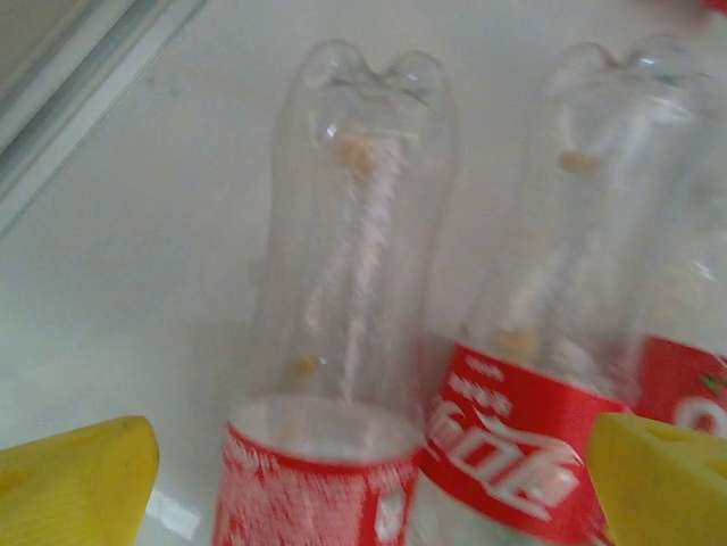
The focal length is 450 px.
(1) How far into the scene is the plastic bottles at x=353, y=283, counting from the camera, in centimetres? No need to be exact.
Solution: That's 17 cm.
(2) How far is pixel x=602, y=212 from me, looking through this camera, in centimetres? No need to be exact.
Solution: The camera is 20 cm from pixel x=602, y=212.
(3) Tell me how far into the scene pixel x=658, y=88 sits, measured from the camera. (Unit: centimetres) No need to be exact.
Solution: Looks like 20 cm.
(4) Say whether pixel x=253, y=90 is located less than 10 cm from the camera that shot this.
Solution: Nope
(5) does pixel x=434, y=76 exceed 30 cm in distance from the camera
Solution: Nope
